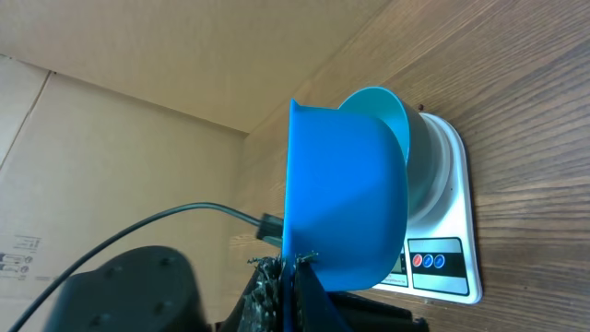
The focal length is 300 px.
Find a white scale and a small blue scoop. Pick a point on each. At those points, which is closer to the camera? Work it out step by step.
White scale: pixel (435, 272), depth ≈ 31.6 cm
Small blue scoop: pixel (347, 175), depth ≈ 10.3 cm
Comparison: 10.3 < 31.6
Closer: small blue scoop
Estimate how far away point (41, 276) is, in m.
0.73
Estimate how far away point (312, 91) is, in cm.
71.6
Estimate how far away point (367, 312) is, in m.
0.21
